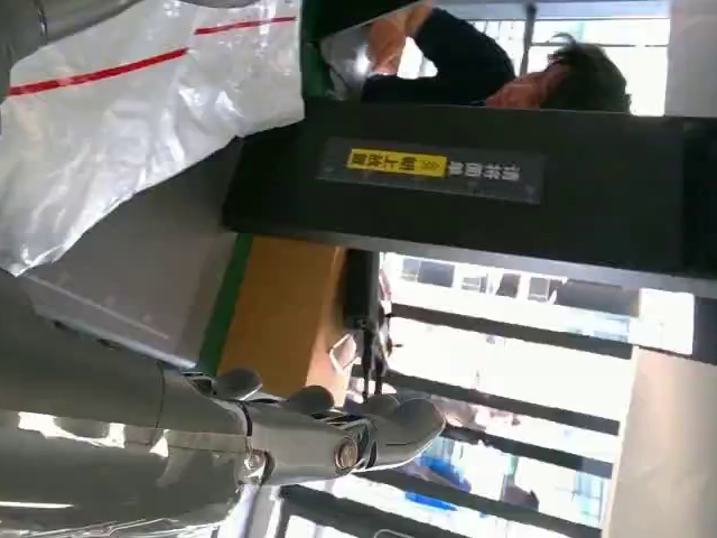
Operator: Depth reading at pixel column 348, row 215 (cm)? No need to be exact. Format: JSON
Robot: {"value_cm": 45}
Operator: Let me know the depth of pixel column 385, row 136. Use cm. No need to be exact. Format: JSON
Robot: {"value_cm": 47}
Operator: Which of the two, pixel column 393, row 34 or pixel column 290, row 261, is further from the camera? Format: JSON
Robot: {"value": "pixel column 393, row 34"}
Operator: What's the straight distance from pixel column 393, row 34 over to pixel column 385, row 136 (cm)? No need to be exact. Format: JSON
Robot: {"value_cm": 62}
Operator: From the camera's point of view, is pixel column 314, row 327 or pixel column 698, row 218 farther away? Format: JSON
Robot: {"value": "pixel column 314, row 327"}
